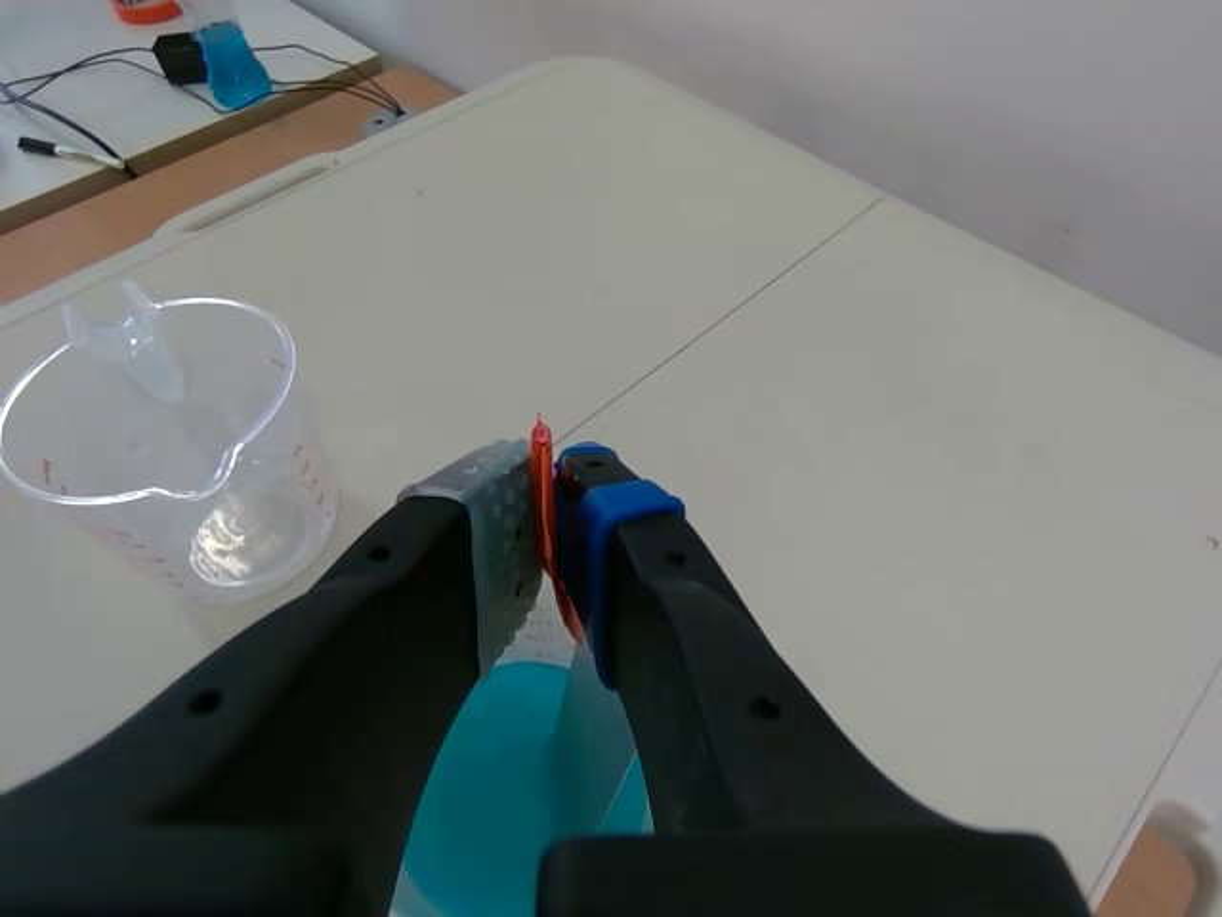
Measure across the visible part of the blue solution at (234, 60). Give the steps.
Real size ≈ 5.9 cm
Endpoints: (208, 74), (252, 52)
Apparent size = √((252 − 208)² + (74 − 52)²) = 49 px
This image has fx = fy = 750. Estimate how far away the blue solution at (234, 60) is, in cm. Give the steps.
Distance = focal length × real size ÷ apparent size = 750 × 5.9 ÷ 49 = 90.3 cm
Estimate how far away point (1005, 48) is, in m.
0.481
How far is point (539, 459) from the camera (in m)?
0.120
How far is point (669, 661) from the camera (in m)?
0.077
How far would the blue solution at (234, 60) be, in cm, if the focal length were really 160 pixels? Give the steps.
Distance = focal length × real size ÷ apparent size = 160 × 5.9 ÷ 49 = 19.3 cm
